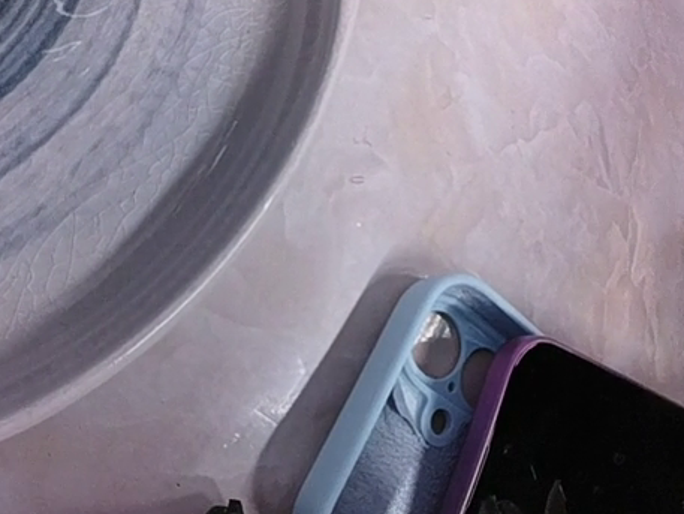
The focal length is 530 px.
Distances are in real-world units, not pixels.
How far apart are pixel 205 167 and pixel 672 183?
7.77 inches

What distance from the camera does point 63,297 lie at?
3.16 inches

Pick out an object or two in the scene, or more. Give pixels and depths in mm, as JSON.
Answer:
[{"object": "purple-edged phone", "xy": [608, 477], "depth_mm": 122}, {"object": "light blue phone case", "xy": [391, 454], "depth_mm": 110}]

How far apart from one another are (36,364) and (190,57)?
0.064 meters

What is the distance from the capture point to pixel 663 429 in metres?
0.134

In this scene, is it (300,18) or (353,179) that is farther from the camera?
(353,179)

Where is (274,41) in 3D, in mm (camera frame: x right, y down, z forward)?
(-14, -44, 102)

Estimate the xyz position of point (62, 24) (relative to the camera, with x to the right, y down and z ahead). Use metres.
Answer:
(-0.054, -0.045, 0.085)

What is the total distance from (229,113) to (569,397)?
102 mm

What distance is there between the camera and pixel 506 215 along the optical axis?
0.144m

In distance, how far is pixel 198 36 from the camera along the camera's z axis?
9.8cm

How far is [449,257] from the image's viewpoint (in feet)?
0.432

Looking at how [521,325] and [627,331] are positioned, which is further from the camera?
[627,331]

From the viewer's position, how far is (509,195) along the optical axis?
0.145 metres

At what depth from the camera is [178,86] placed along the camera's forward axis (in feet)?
0.313

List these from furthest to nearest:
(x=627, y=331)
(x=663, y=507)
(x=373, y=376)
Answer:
(x=627, y=331) > (x=663, y=507) > (x=373, y=376)

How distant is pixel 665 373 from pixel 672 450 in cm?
4.9

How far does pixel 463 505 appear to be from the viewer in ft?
0.342
